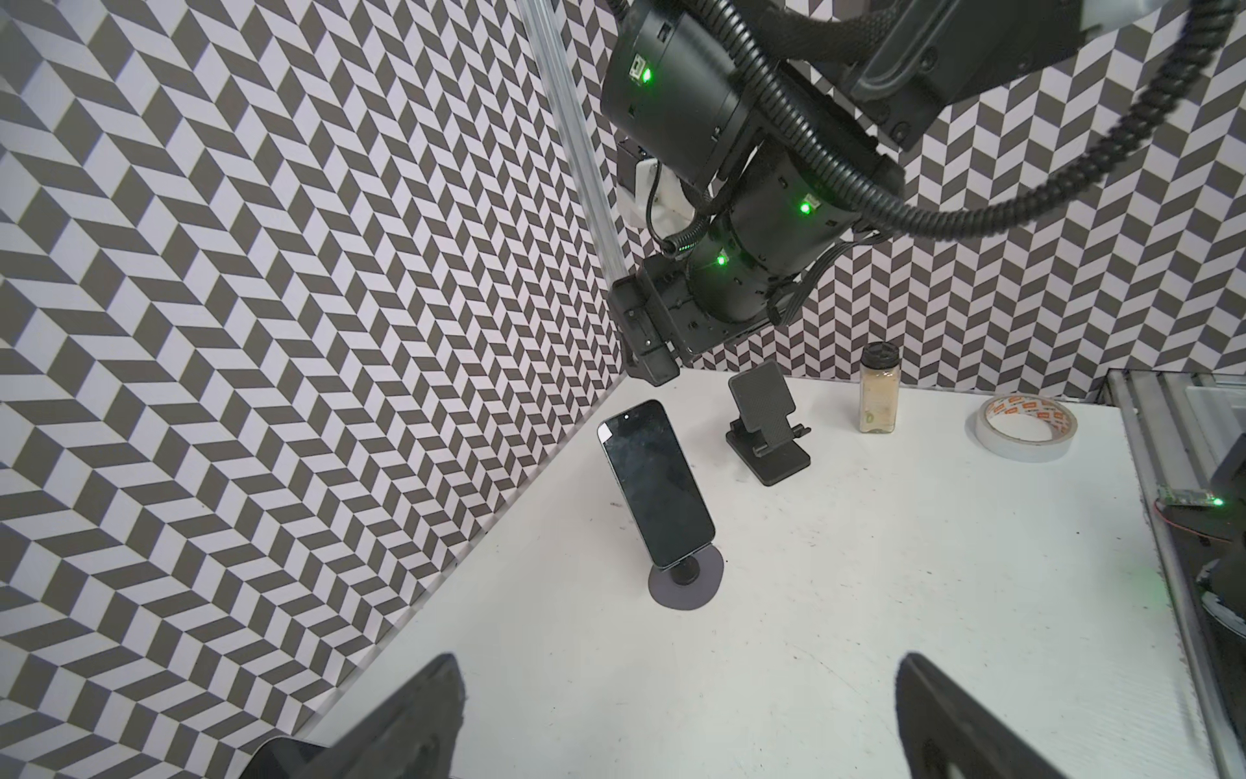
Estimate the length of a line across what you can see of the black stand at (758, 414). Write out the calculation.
True span ≈ 13.5 cm
Opposite edges: (738, 375), (789, 476)
Span in pixels = √((789 − 738)² + (476 − 375)²) = 113 px
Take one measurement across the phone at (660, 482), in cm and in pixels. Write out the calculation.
True span ≈ 7.1 cm
Opposite edges: (624, 498), (690, 470)
Span in pixels = √((690 − 624)² + (498 − 470)²) = 72 px
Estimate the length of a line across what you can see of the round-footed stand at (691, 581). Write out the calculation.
True span ≈ 8.2 cm
Opposite edges: (653, 597), (724, 568)
Span in pixels = √((724 − 653)² + (597 − 568)²) = 77 px
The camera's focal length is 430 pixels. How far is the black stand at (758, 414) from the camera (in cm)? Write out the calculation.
Distance = focal length × true span ÷ span in pixels = 430 × 13.5 ÷ 113 = 51.4 cm
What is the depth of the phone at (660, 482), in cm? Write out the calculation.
Distance = focal length × true span ÷ span in pixels = 430 × 7.1 ÷ 72 = 42.4 cm
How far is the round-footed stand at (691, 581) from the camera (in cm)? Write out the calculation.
Distance = focal length × true span ÷ span in pixels = 430 × 8.2 ÷ 77 = 45.8 cm
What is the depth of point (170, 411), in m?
0.37
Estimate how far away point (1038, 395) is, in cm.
61.0
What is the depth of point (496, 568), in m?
0.55
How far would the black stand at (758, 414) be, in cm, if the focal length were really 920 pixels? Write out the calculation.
Distance = focal length × true span ÷ span in pixels = 920 × 13.5 ÷ 113 = 109.9 cm
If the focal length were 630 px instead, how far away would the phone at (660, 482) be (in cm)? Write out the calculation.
Distance = focal length × true span ÷ span in pixels = 630 × 7.1 ÷ 72 = 62.1 cm
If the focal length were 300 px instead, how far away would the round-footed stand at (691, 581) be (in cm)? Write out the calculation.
Distance = focal length × true span ÷ span in pixels = 300 × 8.2 ÷ 77 = 31.9 cm
